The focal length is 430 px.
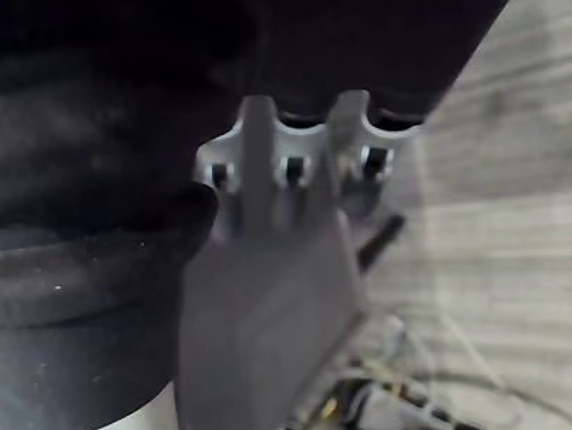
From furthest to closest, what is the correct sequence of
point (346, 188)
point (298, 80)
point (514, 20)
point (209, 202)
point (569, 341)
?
point (569, 341) > point (514, 20) > point (346, 188) > point (298, 80) > point (209, 202)

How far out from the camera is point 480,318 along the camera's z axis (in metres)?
0.769

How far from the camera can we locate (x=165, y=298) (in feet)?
0.214

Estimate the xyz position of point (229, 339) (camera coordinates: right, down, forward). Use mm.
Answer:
(-55, 123, 408)

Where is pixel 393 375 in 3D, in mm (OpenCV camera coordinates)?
(237, 352, 917)

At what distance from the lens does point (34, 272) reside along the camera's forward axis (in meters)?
0.051

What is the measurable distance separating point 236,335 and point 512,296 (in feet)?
1.723

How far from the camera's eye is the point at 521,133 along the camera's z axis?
24.67 inches

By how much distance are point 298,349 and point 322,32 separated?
46.1 centimetres

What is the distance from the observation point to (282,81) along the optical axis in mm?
93

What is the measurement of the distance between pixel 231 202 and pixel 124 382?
0.325ft

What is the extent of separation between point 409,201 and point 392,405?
453 millimetres

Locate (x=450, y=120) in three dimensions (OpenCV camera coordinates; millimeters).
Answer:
(238, -134, 667)

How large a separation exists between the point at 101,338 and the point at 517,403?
3.071 feet

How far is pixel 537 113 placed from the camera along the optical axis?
23.93 inches

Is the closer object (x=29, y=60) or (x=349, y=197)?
(x=29, y=60)

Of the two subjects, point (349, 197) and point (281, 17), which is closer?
point (281, 17)

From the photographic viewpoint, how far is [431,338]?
33.01 inches

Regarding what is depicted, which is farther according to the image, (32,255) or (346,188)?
(346,188)

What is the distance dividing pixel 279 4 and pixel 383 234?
73.5 centimetres

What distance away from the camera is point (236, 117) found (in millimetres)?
74

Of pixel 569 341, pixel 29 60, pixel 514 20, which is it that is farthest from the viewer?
pixel 569 341

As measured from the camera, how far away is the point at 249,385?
1.399 ft
